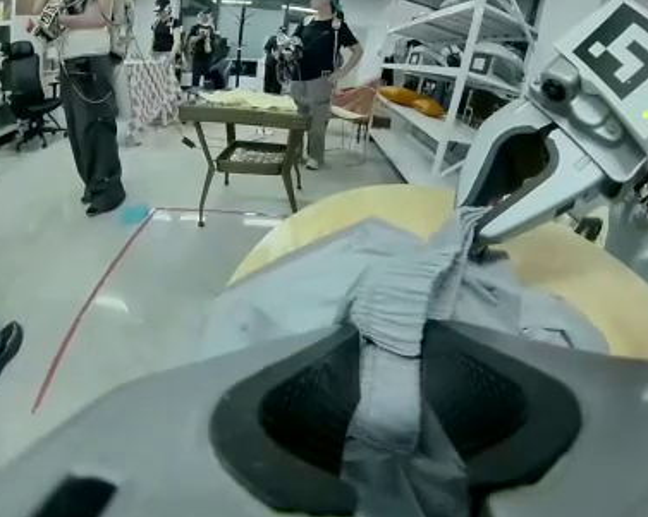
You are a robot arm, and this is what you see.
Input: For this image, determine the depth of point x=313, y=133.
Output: 80.6 inches
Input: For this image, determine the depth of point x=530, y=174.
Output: 6.8 inches
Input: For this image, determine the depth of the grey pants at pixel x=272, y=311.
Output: 7.9 inches
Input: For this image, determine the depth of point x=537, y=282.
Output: 9.7 inches
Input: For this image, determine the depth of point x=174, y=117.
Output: 110.2 inches
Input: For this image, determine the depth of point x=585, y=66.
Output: 3.0 inches
